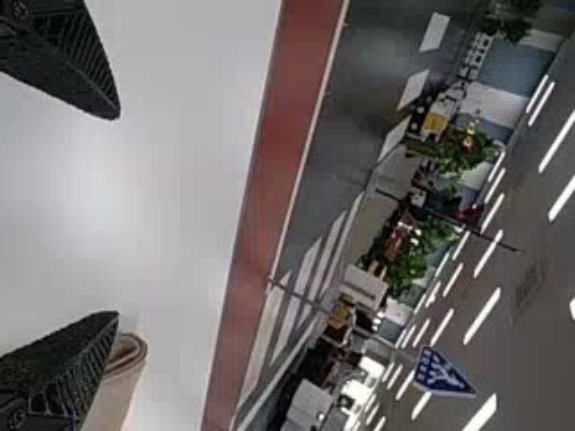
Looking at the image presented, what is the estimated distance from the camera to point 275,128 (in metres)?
2.58

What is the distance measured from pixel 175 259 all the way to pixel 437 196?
978.5 cm

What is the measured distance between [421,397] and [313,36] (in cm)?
736.9

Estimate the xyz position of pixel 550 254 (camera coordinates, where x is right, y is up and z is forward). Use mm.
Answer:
(3511, -517, 5285)

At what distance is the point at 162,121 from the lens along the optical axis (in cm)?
36.5

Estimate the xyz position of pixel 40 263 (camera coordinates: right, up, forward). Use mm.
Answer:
(-200, -39, 306)

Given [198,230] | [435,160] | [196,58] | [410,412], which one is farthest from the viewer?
[435,160]

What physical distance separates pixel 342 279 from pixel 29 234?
8486 millimetres

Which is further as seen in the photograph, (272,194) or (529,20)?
(529,20)

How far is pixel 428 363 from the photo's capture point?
3.35 metres

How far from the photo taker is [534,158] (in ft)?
27.49

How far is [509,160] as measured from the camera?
33.399ft

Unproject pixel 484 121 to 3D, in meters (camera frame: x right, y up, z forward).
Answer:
(5.494, 2.643, 11.017)

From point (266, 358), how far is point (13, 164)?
5645mm

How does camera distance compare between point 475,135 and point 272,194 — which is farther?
point 475,135

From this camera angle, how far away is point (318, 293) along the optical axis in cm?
692.5

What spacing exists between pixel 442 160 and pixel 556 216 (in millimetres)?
3352

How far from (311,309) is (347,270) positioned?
1.65 m

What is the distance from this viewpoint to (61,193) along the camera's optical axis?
29.6cm

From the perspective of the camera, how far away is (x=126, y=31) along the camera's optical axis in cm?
28.7

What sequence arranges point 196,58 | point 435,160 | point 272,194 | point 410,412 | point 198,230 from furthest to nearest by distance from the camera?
point 435,160 > point 410,412 > point 272,194 > point 198,230 > point 196,58

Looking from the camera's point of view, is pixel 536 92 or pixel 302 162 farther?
pixel 536 92

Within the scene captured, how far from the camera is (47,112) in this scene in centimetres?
25.8
